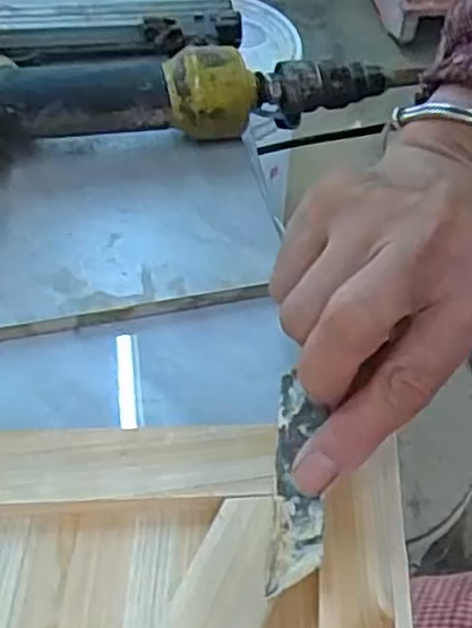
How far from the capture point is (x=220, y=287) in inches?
12.20

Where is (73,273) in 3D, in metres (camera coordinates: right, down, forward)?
(-0.066, -0.016, 0.317)

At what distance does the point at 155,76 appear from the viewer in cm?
34.9

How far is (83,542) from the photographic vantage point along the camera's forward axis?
0.775 feet

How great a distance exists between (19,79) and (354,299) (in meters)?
0.215

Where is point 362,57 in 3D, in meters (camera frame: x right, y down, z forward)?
(0.323, -0.639, 1.808)

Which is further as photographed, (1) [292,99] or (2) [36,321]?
(1) [292,99]

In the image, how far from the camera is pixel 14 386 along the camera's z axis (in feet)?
0.953

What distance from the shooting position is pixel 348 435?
8.39 inches

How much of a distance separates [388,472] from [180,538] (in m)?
0.071

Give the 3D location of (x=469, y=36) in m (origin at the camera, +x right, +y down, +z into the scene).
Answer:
(0.089, -0.105, 0.269)

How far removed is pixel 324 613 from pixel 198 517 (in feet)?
0.174

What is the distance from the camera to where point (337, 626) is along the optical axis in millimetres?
206

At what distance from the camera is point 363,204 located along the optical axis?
0.222 metres

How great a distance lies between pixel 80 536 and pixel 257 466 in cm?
6.0

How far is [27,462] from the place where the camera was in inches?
9.68

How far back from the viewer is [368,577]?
21.3cm

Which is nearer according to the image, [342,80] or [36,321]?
[36,321]

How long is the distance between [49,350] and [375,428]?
0.484ft

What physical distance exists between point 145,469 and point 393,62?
5.692 feet
